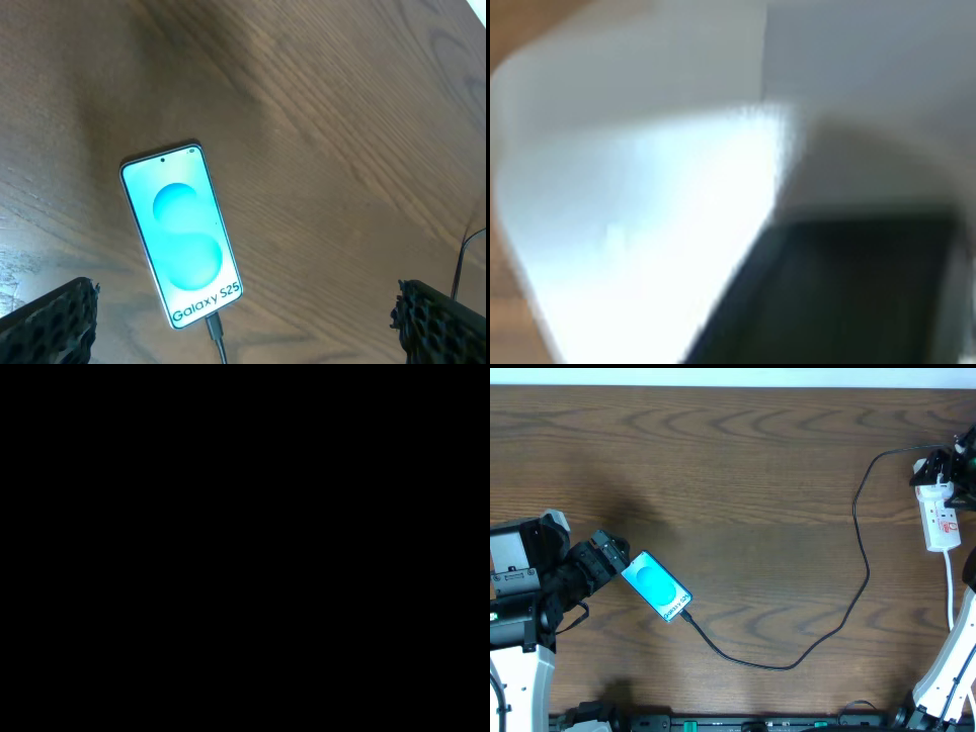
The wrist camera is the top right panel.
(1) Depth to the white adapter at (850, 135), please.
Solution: roughly 6.5 centimetres
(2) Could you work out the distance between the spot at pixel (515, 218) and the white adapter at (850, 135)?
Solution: roughly 3.9 centimetres
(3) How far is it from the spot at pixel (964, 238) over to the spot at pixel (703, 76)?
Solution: roughly 2.5 centimetres
